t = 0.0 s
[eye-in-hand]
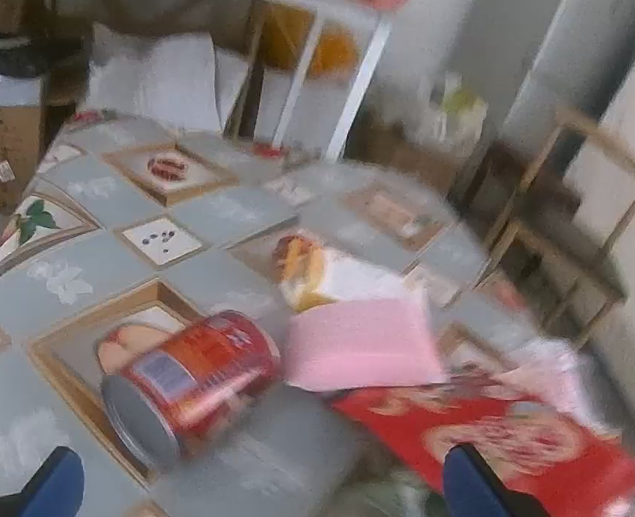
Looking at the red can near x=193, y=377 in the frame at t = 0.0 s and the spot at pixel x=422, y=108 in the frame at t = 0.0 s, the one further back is the spot at pixel x=422, y=108 in the frame at t = 0.0 s.
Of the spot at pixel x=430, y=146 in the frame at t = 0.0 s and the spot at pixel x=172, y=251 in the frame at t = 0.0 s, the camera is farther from the spot at pixel x=430, y=146 in the frame at t = 0.0 s.
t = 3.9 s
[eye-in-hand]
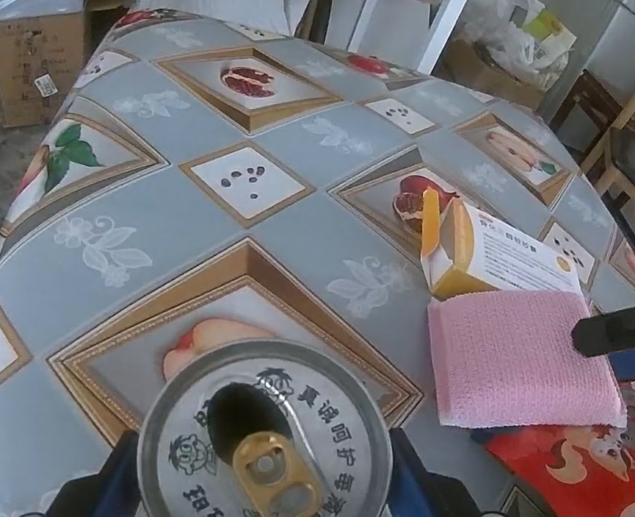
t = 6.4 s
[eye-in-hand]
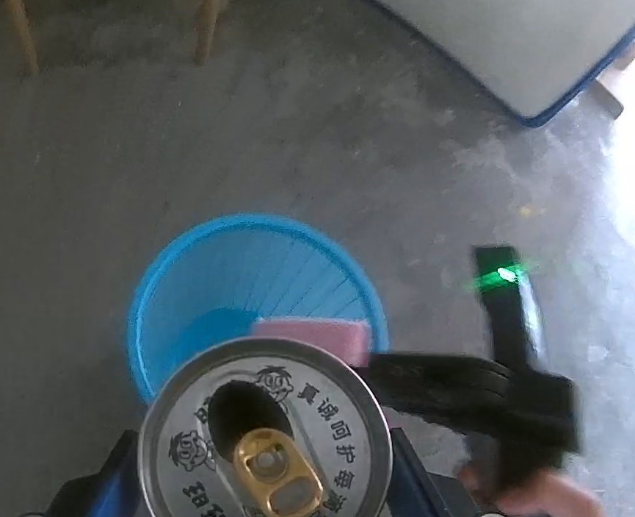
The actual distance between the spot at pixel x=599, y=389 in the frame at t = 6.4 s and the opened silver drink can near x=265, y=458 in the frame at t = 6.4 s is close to 38.3 inches.
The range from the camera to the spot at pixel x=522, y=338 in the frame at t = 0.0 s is 19.3 inches.
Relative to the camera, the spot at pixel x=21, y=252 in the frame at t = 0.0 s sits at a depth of 12.7 inches.
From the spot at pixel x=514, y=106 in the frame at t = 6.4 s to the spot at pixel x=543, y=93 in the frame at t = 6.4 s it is 3.8 inches.
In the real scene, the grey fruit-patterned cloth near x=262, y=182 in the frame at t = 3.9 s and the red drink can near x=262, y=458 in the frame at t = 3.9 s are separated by 9.2 inches, point to point.
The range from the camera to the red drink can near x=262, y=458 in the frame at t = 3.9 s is 3.4 inches.
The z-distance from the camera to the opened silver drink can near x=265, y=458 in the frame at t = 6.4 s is 3.4 inches.
